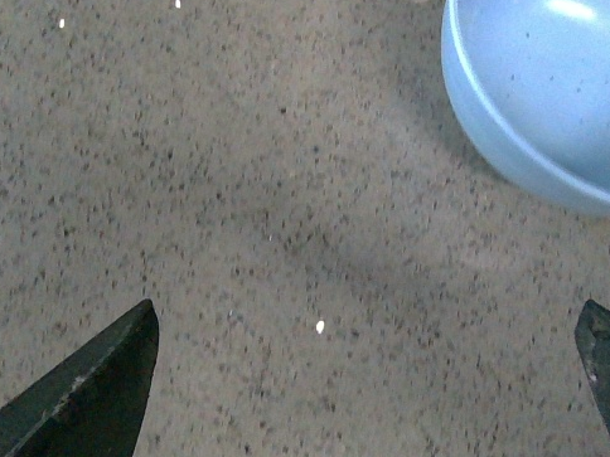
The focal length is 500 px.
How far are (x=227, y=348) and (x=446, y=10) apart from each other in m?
0.142

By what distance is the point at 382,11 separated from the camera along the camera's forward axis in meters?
0.230

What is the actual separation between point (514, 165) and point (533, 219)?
5.3 centimetres

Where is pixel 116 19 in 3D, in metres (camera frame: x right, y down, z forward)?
(-0.082, -0.091, 0.218)

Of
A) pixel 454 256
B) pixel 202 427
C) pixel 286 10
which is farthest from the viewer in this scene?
pixel 286 10

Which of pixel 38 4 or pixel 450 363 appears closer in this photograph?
pixel 450 363

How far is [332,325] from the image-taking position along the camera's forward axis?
19.2cm

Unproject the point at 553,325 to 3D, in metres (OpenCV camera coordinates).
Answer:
(0.099, 0.039, 0.198)

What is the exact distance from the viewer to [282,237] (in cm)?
19.9

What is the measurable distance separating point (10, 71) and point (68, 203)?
0.065m

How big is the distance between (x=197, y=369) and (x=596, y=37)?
0.231 meters

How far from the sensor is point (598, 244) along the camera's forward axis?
0.209 metres

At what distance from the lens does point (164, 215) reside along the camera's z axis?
0.197 meters

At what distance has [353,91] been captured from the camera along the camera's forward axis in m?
0.218

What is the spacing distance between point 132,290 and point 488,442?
0.144m

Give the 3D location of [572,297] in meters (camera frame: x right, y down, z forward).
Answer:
(0.109, 0.028, 0.202)

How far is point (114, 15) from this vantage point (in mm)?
218

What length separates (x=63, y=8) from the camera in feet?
0.713

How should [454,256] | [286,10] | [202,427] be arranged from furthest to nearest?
1. [286,10]
2. [454,256]
3. [202,427]

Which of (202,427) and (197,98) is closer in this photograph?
(202,427)

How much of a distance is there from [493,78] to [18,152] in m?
0.204

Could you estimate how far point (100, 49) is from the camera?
0.700ft

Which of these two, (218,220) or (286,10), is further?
(286,10)
